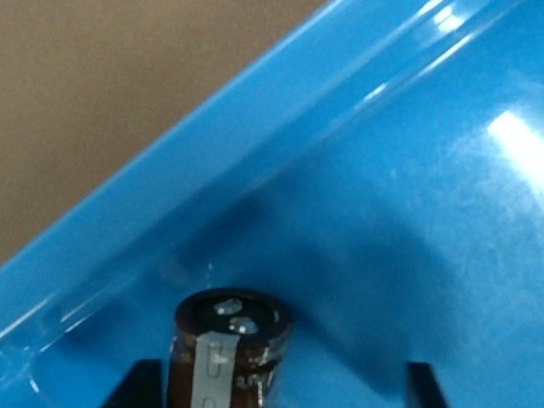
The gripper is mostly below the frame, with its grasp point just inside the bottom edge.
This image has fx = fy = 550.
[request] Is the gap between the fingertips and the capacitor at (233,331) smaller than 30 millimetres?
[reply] no
